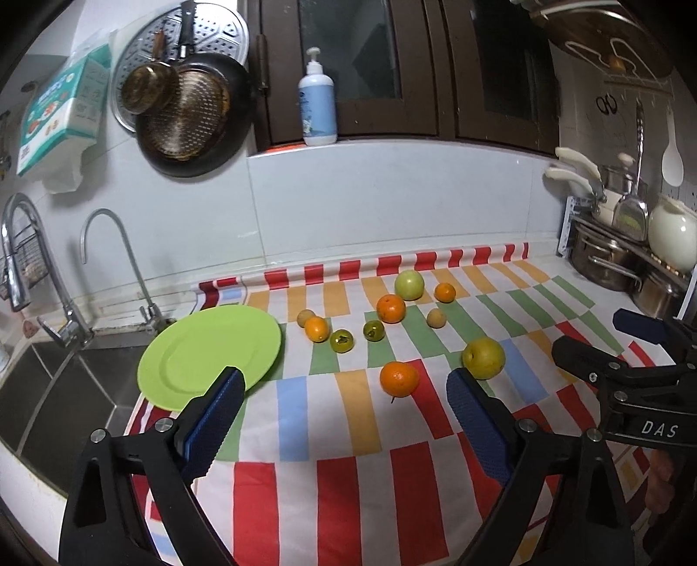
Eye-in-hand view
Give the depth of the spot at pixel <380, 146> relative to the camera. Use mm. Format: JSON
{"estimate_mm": 405}
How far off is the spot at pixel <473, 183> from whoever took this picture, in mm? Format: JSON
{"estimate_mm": 453}
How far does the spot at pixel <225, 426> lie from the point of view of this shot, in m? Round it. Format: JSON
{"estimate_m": 0.08}
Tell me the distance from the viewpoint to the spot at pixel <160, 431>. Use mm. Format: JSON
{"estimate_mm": 61}
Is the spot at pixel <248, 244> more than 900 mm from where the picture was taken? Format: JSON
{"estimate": false}
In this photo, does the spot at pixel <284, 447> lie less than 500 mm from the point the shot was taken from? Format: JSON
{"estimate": true}
